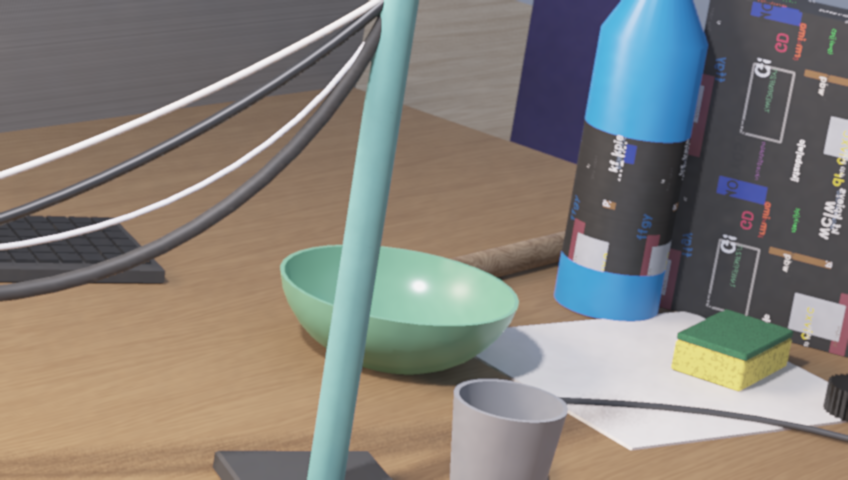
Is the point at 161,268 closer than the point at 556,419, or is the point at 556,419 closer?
the point at 556,419

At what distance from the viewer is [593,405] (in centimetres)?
201.2

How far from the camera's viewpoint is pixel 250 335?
2053 millimetres

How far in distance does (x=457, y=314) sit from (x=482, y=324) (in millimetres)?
122

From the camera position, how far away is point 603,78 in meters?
2.184

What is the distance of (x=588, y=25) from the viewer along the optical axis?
5.054 m

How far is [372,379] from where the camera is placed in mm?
2001

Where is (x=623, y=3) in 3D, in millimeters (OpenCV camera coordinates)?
(162, -192, 2182)

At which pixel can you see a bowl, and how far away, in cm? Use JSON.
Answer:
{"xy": [407, 299], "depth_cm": 212.0}

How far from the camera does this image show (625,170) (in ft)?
7.168

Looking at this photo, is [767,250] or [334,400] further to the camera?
[767,250]

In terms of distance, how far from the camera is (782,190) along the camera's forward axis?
7.281 ft

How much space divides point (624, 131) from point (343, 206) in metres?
0.349

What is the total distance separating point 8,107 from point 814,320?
30.48 inches

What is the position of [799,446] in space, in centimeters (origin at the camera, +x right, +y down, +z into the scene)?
(27.9, 15.4, 200.4)

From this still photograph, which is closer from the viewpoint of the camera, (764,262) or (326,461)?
(326,461)

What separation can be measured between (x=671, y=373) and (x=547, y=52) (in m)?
3.043

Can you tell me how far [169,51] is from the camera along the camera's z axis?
2.635 meters
